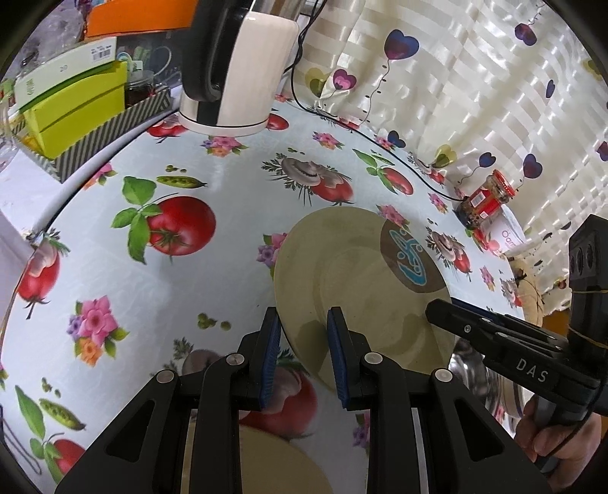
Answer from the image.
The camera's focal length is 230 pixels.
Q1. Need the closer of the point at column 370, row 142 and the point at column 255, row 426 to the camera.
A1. the point at column 255, row 426

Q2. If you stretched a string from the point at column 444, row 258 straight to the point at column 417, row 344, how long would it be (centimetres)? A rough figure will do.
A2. about 21 cm

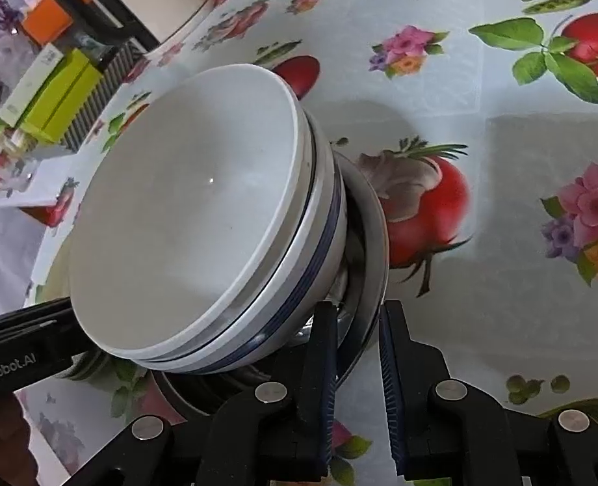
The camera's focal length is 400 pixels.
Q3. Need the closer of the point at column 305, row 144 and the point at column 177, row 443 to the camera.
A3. the point at column 177, row 443

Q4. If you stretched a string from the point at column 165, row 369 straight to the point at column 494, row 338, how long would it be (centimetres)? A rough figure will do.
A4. about 12 cm

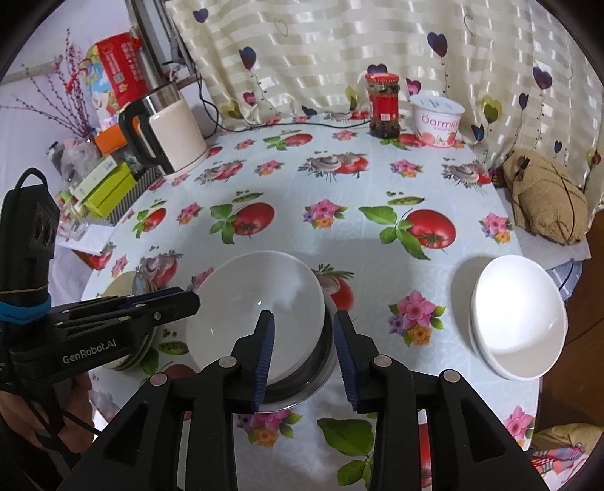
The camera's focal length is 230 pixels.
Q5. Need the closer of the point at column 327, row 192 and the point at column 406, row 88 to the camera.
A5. the point at column 327, row 192

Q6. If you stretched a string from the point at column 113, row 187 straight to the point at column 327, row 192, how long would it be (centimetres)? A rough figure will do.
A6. about 57 cm

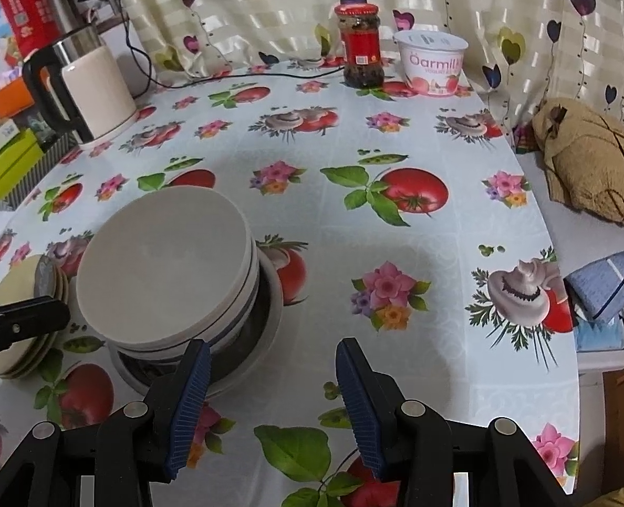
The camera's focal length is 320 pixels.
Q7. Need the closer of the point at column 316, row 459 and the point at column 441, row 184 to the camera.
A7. the point at column 316, row 459

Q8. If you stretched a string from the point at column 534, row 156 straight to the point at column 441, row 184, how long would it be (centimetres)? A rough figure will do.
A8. about 41 cm

